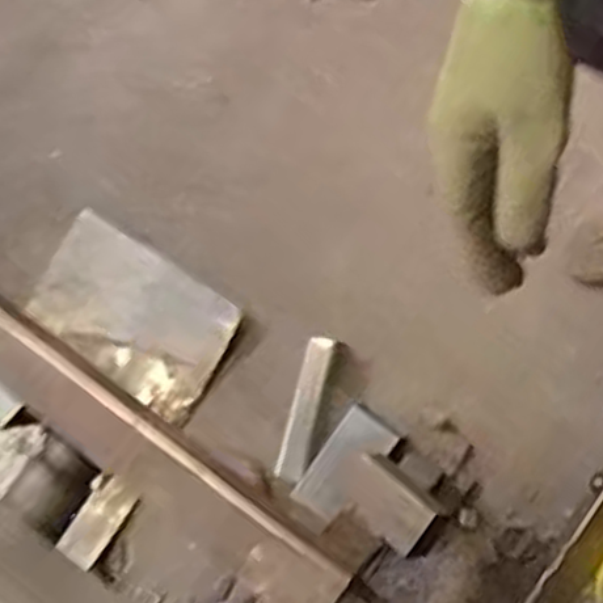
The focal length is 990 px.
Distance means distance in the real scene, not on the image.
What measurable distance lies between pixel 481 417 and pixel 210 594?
46.8 cm

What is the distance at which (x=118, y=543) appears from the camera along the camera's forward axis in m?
1.539

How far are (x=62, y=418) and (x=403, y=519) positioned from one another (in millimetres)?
323

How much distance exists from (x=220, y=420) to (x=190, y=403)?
6.2 cm

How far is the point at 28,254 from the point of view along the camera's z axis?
1.590m

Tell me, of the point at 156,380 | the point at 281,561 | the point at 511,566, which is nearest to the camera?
the point at 281,561

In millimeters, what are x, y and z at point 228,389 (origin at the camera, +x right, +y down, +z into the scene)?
(-104, 128, 1486)

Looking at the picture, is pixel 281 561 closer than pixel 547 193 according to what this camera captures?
No

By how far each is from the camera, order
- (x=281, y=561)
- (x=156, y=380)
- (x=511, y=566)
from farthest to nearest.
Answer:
(x=156, y=380) → (x=511, y=566) → (x=281, y=561)

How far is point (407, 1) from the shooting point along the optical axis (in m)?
1.490

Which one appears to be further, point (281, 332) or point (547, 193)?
point (281, 332)

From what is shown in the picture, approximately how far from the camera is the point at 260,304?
1483 mm

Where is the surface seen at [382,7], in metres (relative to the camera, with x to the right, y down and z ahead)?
(0.124, -0.458, 1.499)

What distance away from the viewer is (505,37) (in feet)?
1.590

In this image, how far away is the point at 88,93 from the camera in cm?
161.4

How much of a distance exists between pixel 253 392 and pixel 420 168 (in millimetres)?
414

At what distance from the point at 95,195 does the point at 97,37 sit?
25.8 centimetres

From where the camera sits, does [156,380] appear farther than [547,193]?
Yes

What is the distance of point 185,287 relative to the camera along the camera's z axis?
155.9 centimetres

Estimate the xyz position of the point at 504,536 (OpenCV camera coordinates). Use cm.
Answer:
(28.2, 32.6, 137.8)

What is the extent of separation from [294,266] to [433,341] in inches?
9.25

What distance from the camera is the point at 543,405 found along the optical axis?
1402 mm

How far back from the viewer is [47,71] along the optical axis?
1.600 m
